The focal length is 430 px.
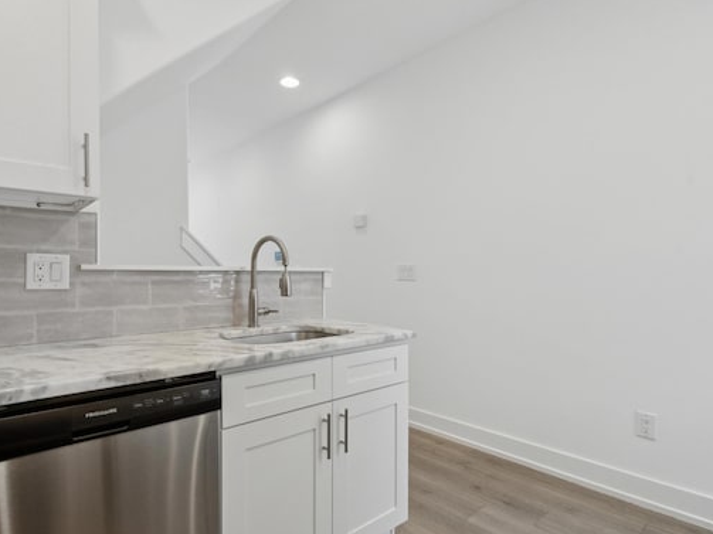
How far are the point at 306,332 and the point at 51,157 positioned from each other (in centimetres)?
116

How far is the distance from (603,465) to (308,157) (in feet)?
11.0

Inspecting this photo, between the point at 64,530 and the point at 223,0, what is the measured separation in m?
2.33

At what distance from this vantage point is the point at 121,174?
267 cm

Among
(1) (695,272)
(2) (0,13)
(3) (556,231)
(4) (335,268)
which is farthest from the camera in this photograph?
(4) (335,268)

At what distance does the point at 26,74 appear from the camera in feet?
3.72

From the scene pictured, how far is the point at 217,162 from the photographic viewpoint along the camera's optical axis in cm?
579

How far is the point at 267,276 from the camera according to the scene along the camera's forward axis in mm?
2010

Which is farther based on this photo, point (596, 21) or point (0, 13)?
point (596, 21)

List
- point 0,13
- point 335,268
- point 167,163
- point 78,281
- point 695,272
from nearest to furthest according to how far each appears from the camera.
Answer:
point 0,13, point 78,281, point 695,272, point 167,163, point 335,268

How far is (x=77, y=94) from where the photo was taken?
1.21 meters

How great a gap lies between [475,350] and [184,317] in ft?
6.14

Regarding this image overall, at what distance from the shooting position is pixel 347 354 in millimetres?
1543

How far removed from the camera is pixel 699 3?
2.02m

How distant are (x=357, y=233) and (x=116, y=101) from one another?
2.03 meters

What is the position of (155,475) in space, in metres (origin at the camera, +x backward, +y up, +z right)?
(-1.07, -0.54, -0.52)

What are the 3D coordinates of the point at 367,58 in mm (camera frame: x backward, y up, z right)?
(-3239, 1555, 77)

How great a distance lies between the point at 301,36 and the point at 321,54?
0.27 m

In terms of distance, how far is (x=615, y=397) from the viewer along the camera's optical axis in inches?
88.0

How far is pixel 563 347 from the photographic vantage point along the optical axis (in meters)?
2.44

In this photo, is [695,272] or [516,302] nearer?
[695,272]

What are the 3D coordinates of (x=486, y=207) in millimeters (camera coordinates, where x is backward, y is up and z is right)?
(-2789, 377, 823)
